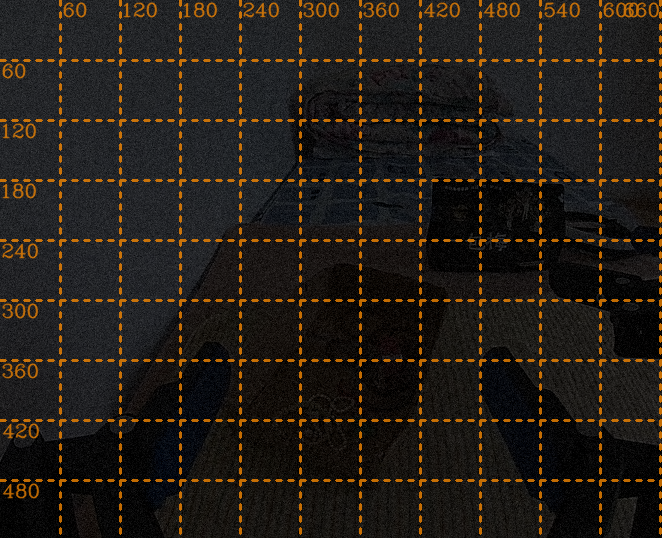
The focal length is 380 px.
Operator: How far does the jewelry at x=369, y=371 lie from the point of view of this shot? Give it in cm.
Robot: Close to 41.9 centimetres.
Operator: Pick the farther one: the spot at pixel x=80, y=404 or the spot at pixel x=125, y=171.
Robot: That's the spot at pixel x=125, y=171.
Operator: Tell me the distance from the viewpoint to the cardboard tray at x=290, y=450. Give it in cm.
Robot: It's roughly 31.2 centimetres from the lens.
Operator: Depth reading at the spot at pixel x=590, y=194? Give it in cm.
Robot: Depth: 93.8 centimetres.
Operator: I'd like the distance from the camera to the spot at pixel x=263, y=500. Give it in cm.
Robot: The camera is 29.2 centimetres from the spot at pixel x=263, y=500.
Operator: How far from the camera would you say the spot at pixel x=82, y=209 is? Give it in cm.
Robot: 34.2 centimetres.
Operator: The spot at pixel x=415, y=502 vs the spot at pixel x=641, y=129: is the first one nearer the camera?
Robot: yes
